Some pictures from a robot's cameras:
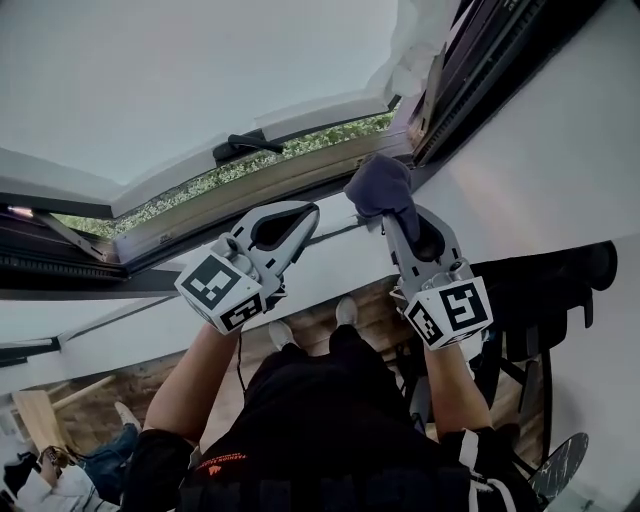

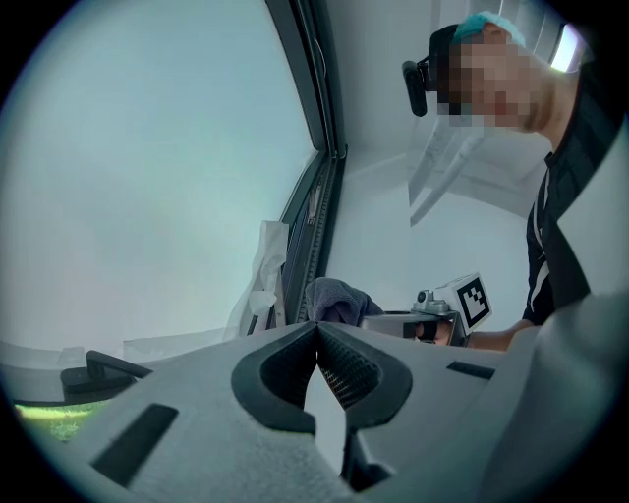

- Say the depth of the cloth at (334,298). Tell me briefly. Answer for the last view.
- The depth is 0.160 m.
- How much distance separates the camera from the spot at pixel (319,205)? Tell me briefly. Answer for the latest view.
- Roughly 0.474 m.
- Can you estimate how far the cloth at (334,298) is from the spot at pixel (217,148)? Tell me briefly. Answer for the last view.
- Around 0.313 m.
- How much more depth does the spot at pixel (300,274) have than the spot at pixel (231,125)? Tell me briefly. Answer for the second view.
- Roughly 0.238 m farther from the camera.
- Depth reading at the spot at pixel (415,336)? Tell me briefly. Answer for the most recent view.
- Depth: 0.148 m.
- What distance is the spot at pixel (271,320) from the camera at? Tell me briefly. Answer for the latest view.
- I'd estimate 0.439 m.
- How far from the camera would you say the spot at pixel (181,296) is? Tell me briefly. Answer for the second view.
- It's about 0.223 m away.
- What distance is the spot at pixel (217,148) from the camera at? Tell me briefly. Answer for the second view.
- About 0.209 m from the camera.
